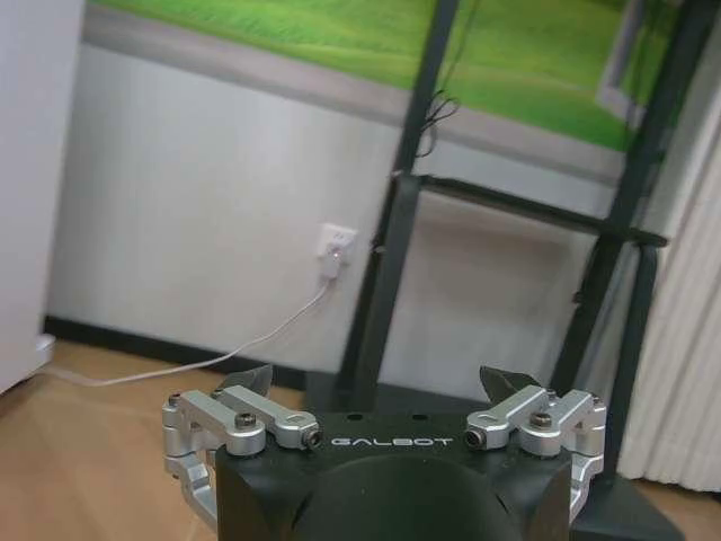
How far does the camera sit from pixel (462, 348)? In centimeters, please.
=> Maybe 116.0 cm.
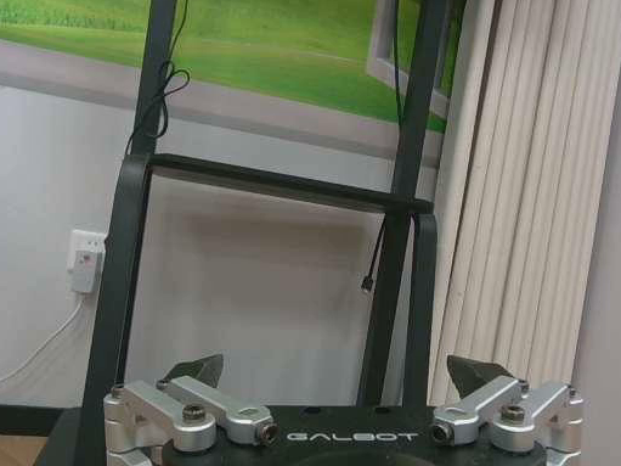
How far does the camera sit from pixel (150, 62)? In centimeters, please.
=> Maybe 86.2 cm.
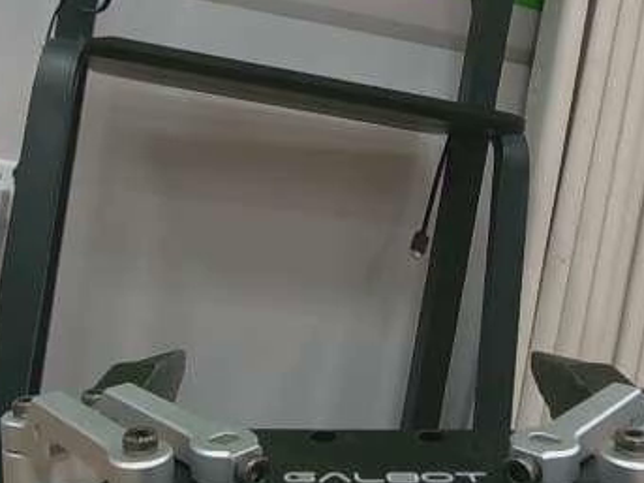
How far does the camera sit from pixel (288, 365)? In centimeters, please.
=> Maybe 110.6 cm.
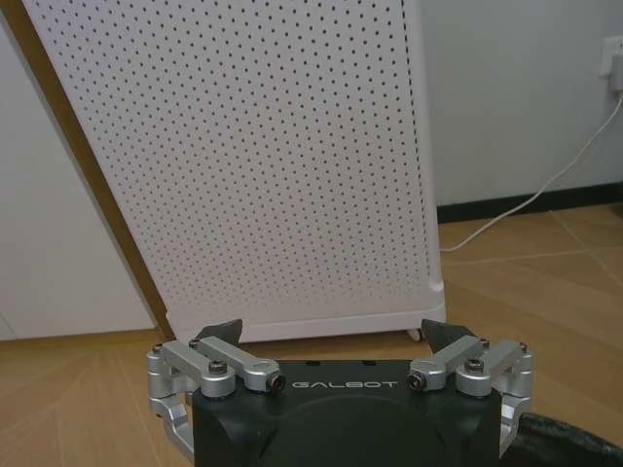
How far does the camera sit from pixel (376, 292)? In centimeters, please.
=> Maybe 72.1 cm.
